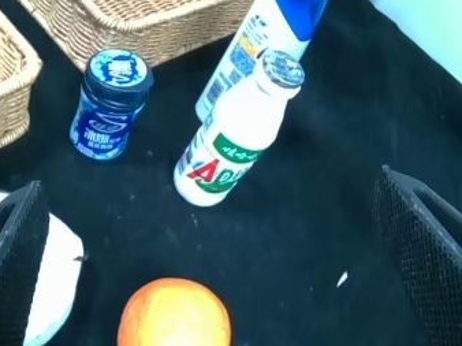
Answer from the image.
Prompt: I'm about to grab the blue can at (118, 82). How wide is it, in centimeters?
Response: 4.4 cm

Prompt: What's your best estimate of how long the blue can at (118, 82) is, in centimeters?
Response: About 9.2 cm, I think.

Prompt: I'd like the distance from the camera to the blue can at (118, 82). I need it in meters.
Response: 0.315 m or so.

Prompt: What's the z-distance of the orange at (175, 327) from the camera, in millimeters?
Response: The orange at (175, 327) sits about 253 mm away.

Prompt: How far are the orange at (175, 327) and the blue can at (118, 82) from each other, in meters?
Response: It's about 0.174 m.

